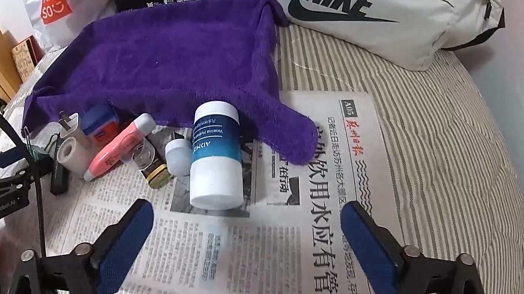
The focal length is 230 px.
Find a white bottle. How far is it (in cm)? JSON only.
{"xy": [217, 170], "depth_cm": 14.1}
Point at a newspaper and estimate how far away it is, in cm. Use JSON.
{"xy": [262, 282], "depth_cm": 12.5}
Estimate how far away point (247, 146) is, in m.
0.188
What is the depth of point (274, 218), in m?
0.152
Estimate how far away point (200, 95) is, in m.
0.175
